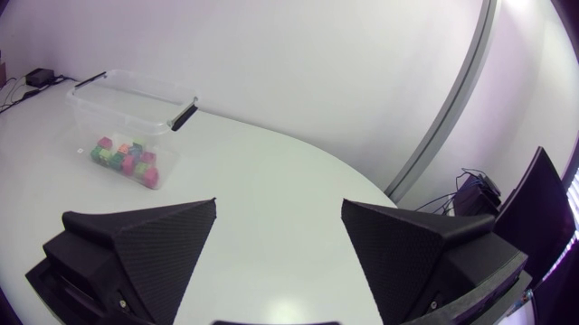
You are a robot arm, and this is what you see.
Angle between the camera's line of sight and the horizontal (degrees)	34°
